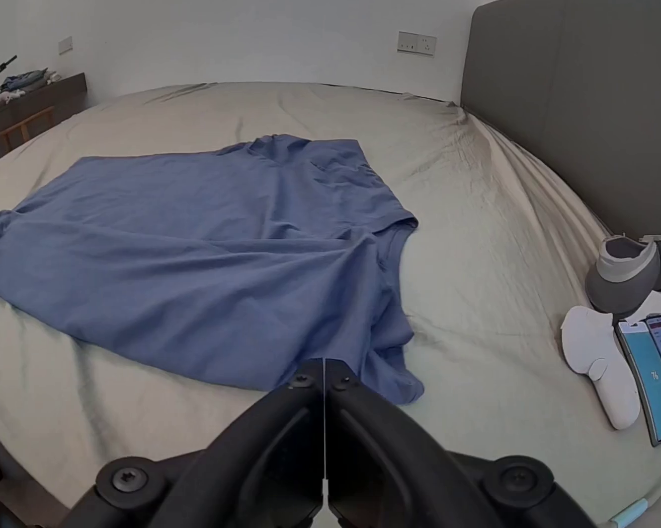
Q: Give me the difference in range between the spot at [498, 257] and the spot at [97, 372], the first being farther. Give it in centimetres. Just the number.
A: 12.4
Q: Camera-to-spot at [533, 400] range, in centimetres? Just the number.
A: 16.8
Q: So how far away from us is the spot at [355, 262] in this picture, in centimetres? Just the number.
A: 25.2
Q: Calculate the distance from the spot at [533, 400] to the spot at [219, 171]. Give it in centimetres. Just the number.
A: 47.9
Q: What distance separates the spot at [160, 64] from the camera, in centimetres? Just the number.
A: 107.9
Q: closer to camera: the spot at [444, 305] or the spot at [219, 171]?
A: spot at [444, 305]
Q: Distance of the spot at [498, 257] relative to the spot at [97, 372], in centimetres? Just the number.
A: 41.1
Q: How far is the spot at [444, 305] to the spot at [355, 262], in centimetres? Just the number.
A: 8.9
